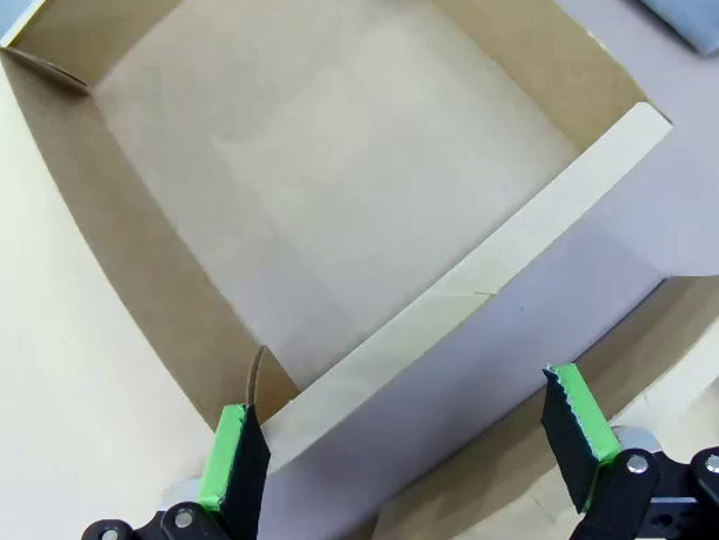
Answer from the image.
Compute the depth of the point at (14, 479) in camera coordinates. around 0.163 meters
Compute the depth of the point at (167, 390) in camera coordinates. around 0.162 meters
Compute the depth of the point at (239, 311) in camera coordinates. around 0.249 meters
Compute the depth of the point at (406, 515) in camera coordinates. around 0.200 meters
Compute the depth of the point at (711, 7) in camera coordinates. around 0.196 meters
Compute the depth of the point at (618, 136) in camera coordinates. around 0.146 meters
